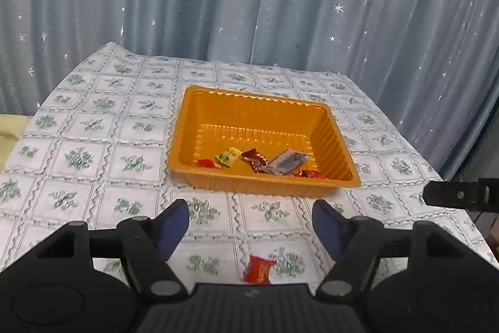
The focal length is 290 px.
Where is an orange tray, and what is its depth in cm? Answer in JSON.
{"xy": [216, 120], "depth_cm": 54.5}
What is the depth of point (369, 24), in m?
0.915
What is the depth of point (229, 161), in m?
0.467
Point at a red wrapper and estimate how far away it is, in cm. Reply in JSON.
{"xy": [258, 272], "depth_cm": 31.3}
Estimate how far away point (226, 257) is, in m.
0.337
